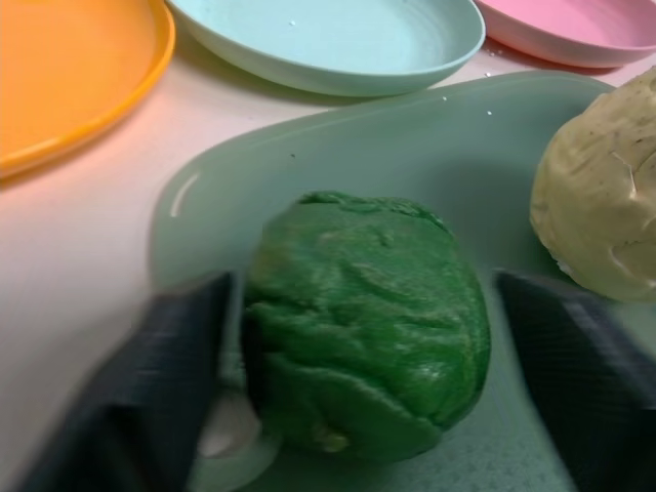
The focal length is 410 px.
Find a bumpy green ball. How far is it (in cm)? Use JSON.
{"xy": [365, 319], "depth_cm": 7.5}
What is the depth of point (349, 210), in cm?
9.6
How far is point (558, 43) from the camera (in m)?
0.26
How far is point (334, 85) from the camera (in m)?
0.19
